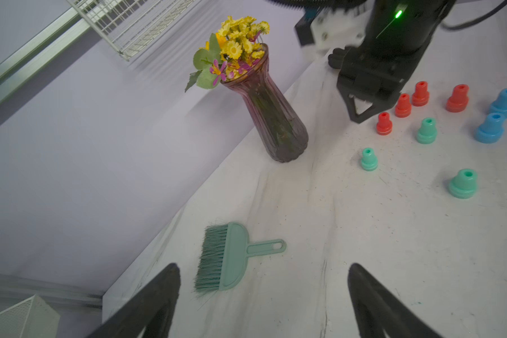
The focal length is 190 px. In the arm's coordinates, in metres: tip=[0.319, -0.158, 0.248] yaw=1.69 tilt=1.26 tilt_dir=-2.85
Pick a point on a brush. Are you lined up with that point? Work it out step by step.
Brush: at (228, 257)
Going straight down, the gripper lands at: (351, 322)
Gap right in the image ≈ -0.201 m
Gap up in the image ≈ 0.104 m
Image right, in the arm's axes = (cos(yaw), sin(yaw)) = (cos(1.69), sin(1.69)) = (-0.119, 0.993)
Image up, in the arm's axes = (-sin(yaw), cos(yaw)) = (-0.993, -0.119)
Move = gap right × image right + gap up × image up = -0.201 × (-0.119, 0.993) + 0.104 × (-0.993, -0.119) = (-0.079, -0.212) m
Goal = tip + move = (0.319, -0.158) + (-0.079, -0.212) = (0.240, -0.370) m
Length of the move = √((-0.079)² + (-0.212)²) = 0.226 m
Lined up (within 0.02 m)? 0.226 ≥ 0.02, so no
